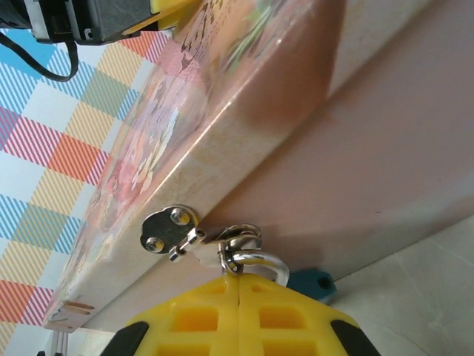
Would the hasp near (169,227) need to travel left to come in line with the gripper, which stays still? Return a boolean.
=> false
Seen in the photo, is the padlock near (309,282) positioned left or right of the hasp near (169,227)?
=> right
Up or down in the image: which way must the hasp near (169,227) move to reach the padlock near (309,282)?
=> down
